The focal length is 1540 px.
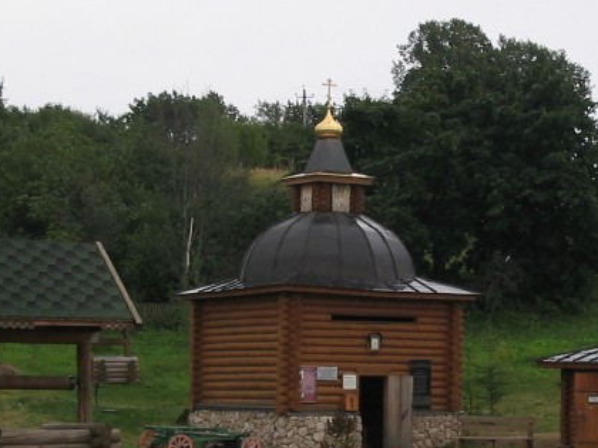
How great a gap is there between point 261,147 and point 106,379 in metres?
36.0

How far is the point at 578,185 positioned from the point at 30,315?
3262cm

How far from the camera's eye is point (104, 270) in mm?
22969

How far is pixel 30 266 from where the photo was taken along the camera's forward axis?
22421mm

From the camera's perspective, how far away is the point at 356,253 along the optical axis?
33.0 metres

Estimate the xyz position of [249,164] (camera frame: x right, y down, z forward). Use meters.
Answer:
(-2.27, -2.76, 71.92)

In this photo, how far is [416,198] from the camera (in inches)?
2038

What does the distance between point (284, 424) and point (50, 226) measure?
77.6 feet

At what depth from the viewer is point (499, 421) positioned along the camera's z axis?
106ft

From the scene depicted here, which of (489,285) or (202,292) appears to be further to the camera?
(489,285)

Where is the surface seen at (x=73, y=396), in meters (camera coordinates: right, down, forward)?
(-5.63, 4.30, 38.67)

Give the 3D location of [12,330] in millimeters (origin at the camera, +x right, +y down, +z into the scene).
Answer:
(-4022, 1501, 21826)

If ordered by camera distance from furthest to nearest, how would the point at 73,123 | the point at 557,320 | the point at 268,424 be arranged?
1. the point at 73,123
2. the point at 557,320
3. the point at 268,424

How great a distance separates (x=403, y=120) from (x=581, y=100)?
6.19 meters

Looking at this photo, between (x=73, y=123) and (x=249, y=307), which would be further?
(x=73, y=123)

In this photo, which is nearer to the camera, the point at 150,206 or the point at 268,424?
the point at 268,424

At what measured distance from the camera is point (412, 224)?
51183 millimetres

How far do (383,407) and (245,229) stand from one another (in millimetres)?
23424

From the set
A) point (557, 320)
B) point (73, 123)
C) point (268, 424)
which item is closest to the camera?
point (268, 424)

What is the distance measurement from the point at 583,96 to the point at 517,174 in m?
4.14

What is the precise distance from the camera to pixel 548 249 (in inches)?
2051

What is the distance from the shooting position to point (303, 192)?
34.8 m

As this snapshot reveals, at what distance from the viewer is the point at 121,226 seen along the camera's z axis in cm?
5522
